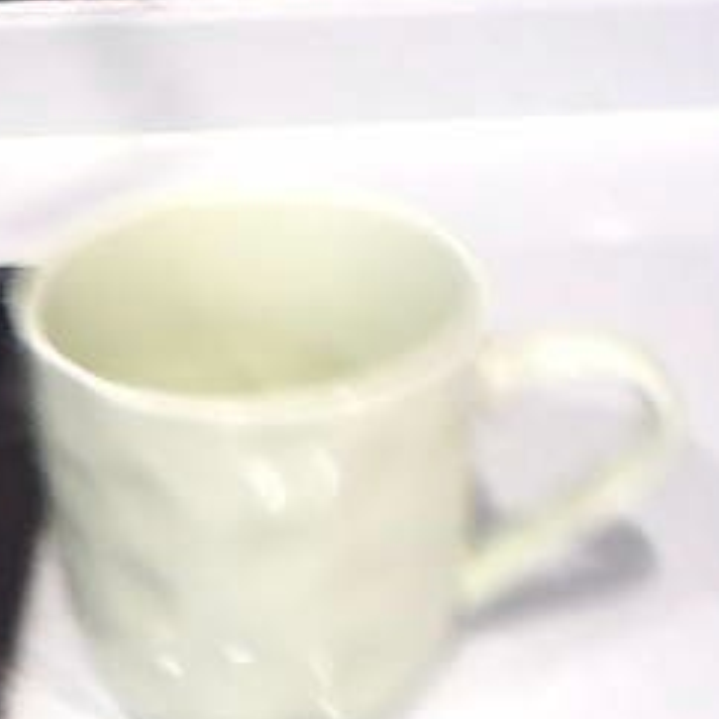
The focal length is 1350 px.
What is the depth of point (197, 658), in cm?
26.3
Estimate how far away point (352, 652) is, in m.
0.263
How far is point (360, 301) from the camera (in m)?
0.290
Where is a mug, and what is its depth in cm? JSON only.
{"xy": [265, 369], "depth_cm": 30.0}
